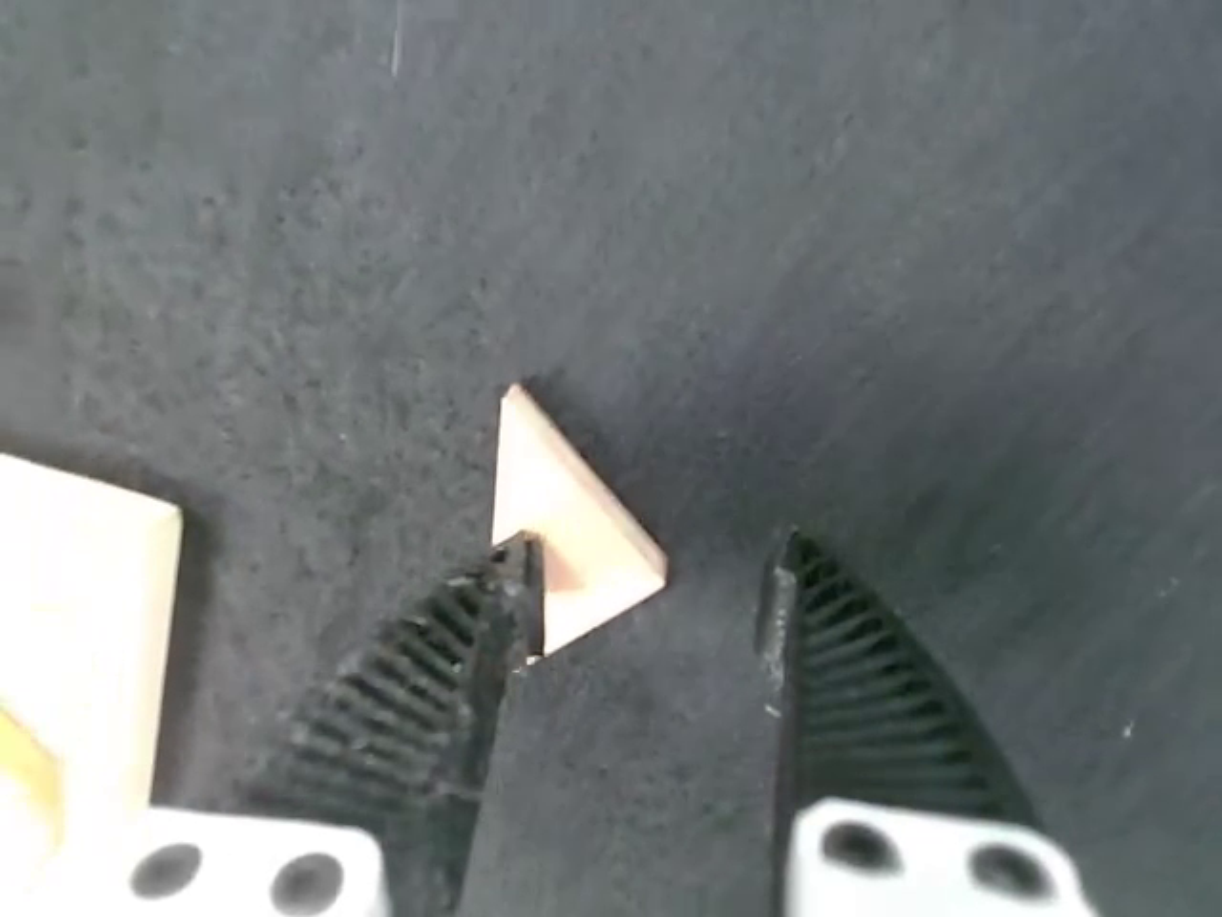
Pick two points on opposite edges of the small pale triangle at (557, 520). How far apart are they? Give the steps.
Actual size: about 3.3 cm
Endpoints: (499, 419), (612, 616)
Apparent size = sqrt((612 - 499)^2 + (616 - 419)^2) = 227 px
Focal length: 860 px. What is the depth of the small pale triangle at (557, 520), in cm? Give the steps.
Distance = focal length * actual size / apparent size = 860 * 3.3 / 227 = 12.5 cm
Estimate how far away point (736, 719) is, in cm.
14.0
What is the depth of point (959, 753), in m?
0.09
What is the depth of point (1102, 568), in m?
0.13
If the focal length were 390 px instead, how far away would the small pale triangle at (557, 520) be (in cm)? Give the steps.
Distance = focal length * actual size / apparent size = 390 * 3.3 / 227 = 5.7 cm
